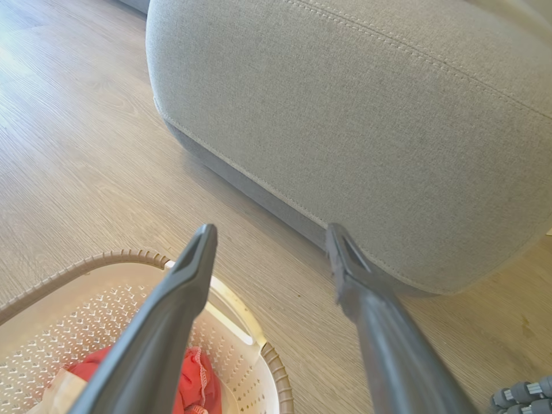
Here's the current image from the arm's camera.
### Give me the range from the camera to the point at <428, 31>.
about 24.0 centimeters

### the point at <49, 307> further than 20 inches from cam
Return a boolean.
false

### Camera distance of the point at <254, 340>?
about 23.4 centimeters

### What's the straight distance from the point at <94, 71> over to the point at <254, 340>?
about 79.7 centimeters

